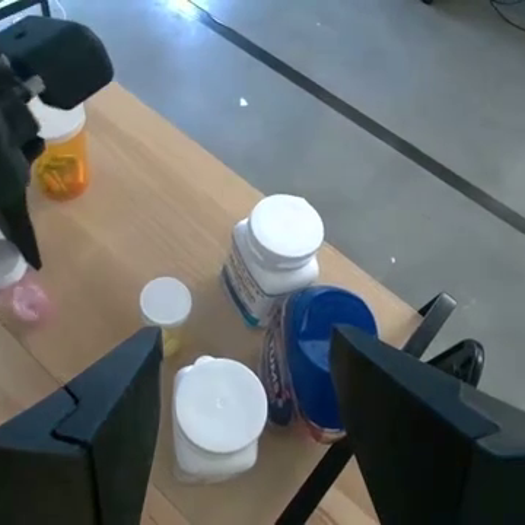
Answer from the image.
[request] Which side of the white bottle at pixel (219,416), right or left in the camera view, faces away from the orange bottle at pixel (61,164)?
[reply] Right.
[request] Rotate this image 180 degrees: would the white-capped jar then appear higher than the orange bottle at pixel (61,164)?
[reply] Yes.
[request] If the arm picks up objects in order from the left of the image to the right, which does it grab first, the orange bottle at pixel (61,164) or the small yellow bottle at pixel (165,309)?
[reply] The orange bottle.
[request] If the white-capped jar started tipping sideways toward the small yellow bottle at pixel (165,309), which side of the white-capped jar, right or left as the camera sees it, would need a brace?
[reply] Left.
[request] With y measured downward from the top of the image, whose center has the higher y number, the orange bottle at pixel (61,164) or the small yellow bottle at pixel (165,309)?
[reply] The small yellow bottle.
